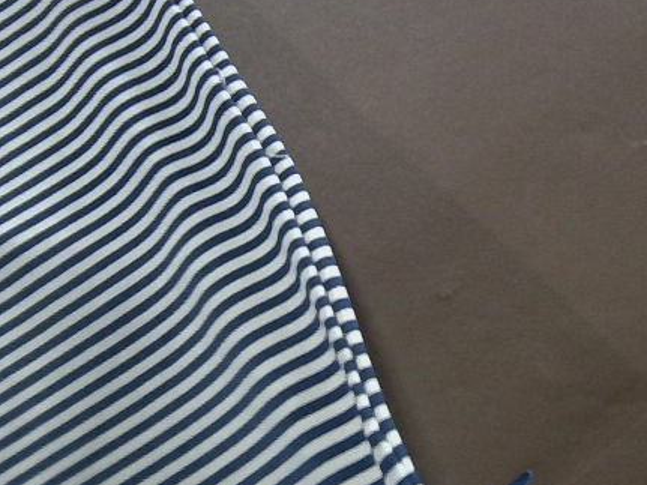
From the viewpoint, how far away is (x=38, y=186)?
24.5 cm

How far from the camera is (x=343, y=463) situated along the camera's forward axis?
183 millimetres

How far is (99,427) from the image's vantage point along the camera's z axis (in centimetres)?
21.9

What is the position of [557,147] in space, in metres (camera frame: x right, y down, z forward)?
(0.073, -0.030, 0.211)

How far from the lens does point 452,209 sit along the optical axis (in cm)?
21.5

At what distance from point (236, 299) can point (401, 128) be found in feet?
0.248

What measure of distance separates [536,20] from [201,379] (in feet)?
0.505

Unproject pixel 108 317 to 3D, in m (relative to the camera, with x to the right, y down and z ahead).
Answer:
(-0.068, 0.024, 0.228)

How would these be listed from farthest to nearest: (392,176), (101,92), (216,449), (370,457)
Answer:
(101,92), (392,176), (216,449), (370,457)

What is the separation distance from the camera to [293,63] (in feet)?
0.771

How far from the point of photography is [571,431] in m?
0.196

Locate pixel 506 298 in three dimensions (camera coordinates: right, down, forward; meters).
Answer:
(0.055, 0.017, 0.207)

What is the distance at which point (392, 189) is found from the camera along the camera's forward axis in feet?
0.724

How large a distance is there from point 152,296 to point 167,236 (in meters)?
0.019

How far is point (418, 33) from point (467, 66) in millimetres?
20

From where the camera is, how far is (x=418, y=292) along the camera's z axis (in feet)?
0.700

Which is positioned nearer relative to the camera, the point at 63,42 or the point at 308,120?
the point at 308,120

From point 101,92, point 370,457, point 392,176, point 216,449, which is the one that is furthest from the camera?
point 101,92

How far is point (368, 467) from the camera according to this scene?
0.179 metres

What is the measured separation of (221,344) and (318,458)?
46 mm

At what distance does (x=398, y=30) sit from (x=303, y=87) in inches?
1.45

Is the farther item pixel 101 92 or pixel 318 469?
pixel 101 92
